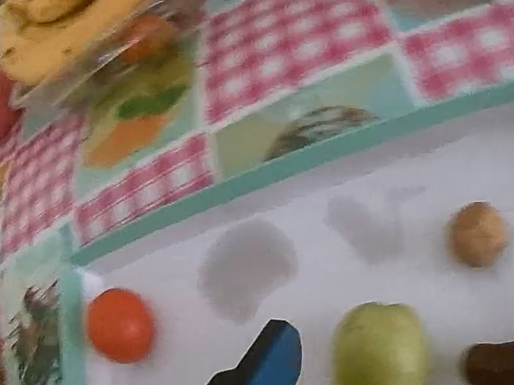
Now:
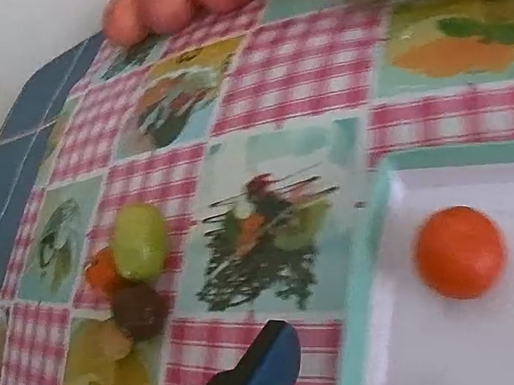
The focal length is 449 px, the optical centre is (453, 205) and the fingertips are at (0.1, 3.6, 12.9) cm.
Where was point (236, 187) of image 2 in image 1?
[19, 302]
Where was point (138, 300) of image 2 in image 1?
out of view
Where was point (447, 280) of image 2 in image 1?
[115, 352]
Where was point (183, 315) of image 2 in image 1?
out of view
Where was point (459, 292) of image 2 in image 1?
[129, 358]
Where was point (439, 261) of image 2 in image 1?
[101, 339]
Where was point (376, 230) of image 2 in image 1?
[77, 321]
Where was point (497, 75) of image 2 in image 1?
[148, 149]
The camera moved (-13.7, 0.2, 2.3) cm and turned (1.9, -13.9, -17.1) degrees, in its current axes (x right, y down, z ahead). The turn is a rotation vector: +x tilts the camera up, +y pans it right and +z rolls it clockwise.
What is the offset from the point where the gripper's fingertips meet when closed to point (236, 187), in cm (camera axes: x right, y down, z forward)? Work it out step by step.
Match in image 1: (19, 302)
Lens distortion: too large to triangulate
Estimated depth ≈ 25.3 cm
Right of the camera ≈ -13.4 cm
Down from the camera ≈ -1.2 cm
Offset = (right, down, depth) − fingertips = (-13.4, -1.2, 25.3) − (0.1, 3.6, 12.9) = (-13.5, -4.8, 12.4) cm
If I closed now, would that point be between the fingertips? no
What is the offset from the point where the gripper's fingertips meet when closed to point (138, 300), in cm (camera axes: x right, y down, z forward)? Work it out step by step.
Match in image 1: out of view, so can't triangulate
Estimated depth ≈ 20.1 cm
Right of the camera ≈ -17.6 cm
Down from the camera ≈ 5.3 cm
Offset = (right, down, depth) − fingertips = (-17.6, 5.3, 20.1) − (0.1, 3.6, 12.9) = (-17.7, 1.7, 7.2) cm
If I closed now, would that point be between the fingertips? no
